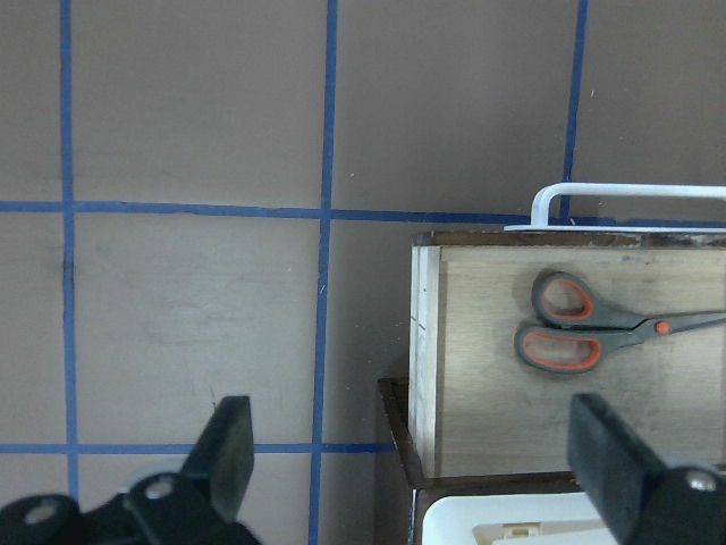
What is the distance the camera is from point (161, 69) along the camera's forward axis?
0.487 m

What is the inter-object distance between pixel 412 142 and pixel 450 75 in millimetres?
73

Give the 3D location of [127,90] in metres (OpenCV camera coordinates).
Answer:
(-0.225, -0.166, 0.487)

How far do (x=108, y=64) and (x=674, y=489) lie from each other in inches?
21.21

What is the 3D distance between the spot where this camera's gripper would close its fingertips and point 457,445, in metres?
0.279

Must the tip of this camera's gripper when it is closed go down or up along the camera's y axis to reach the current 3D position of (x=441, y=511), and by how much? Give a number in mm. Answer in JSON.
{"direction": "down", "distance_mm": 107}

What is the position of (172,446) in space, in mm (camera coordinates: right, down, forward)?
(-199, 175, 529)

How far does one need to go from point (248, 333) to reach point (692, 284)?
39.5 cm

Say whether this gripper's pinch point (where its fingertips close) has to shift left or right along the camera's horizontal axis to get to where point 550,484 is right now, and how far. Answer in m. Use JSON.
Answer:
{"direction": "right", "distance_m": 0.101}

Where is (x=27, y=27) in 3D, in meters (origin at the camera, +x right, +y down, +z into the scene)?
(-0.310, -0.219, 0.474)

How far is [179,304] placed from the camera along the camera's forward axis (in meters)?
0.514

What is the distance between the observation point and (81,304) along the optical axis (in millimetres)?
506

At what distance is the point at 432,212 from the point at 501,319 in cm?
15.1

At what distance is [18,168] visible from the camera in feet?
1.598

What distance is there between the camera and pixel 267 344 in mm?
525

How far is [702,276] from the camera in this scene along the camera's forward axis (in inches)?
16.79

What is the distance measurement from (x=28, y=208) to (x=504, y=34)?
1.567 ft

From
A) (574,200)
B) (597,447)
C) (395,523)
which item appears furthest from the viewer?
(574,200)

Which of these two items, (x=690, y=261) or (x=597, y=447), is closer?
(x=597, y=447)

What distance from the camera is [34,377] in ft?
1.674

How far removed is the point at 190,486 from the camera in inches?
3.97

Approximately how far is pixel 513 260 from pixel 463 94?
19.2cm

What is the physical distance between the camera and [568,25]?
513 millimetres

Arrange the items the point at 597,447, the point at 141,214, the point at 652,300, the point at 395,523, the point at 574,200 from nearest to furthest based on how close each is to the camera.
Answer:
the point at 597,447
the point at 395,523
the point at 652,300
the point at 141,214
the point at 574,200

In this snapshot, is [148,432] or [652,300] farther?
[148,432]

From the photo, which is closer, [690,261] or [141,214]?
[690,261]

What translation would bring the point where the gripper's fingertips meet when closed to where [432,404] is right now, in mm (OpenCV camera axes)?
(30, 53, 204)
